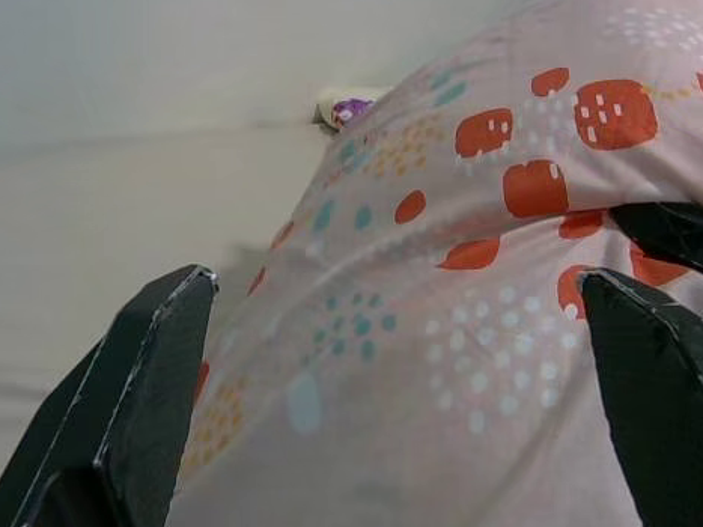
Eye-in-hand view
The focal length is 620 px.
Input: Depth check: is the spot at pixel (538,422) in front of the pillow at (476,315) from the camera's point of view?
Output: Yes
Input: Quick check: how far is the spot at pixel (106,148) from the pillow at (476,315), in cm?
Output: 77.6 cm
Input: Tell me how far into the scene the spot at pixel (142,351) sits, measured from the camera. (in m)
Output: 0.080 m
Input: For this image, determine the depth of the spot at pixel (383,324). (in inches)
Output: 9.1 in
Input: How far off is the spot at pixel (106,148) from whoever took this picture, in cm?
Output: 86.3 cm
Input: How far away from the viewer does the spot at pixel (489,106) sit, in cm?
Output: 29.3 cm
